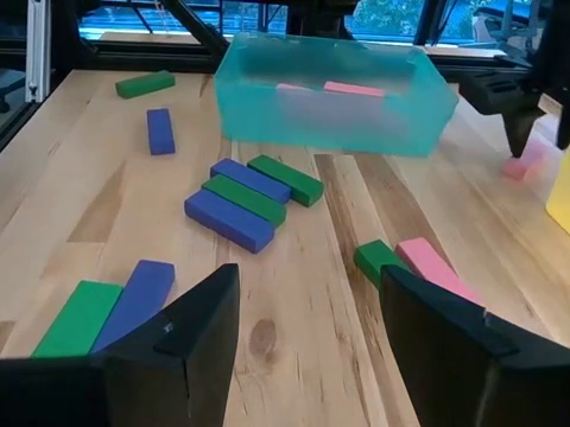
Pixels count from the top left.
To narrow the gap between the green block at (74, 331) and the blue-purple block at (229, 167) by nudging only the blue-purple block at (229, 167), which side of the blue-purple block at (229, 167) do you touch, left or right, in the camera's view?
right
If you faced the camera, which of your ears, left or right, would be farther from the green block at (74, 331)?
left
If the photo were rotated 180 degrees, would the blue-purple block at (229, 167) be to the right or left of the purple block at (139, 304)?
left
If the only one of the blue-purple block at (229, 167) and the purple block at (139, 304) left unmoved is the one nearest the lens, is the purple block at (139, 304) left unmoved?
yes
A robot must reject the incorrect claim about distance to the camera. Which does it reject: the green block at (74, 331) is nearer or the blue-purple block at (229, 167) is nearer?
the blue-purple block is nearer
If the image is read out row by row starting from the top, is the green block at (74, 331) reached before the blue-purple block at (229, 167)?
no
